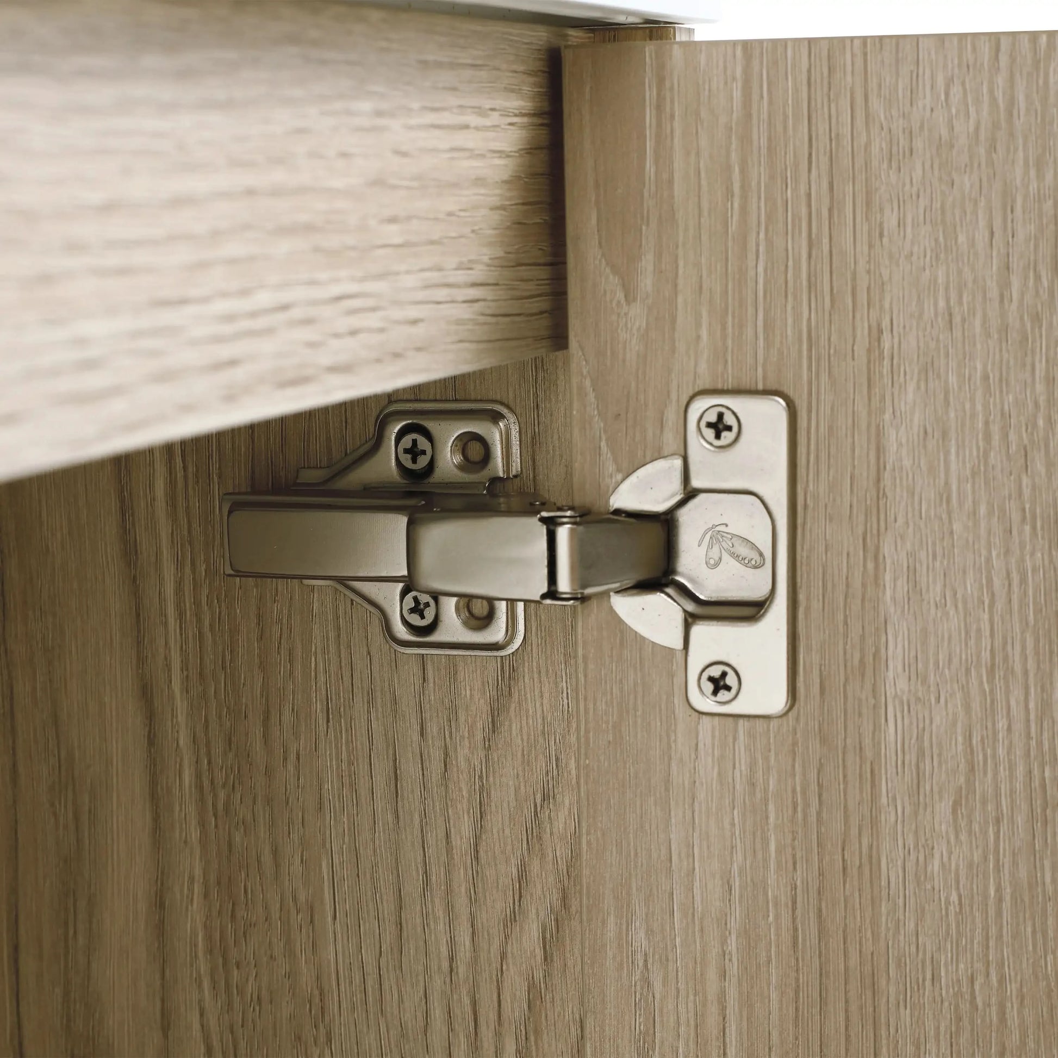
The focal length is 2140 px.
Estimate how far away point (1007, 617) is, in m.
0.397
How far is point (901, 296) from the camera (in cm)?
39.4
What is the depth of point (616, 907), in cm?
41.9
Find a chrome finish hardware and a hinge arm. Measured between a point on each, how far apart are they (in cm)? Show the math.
Chrome finish hardware: pixel (545, 550), depth ≈ 40.1 cm
Hinge arm: pixel (442, 545), depth ≈ 41.3 cm
Difference across the image ≈ 2.0 cm
Depth difference = 41.3 - 40.1 = 1.2 cm
Total distance = √(difference across the image² + depth difference²) = √(2.0² + 1.2²) = 2.3 cm
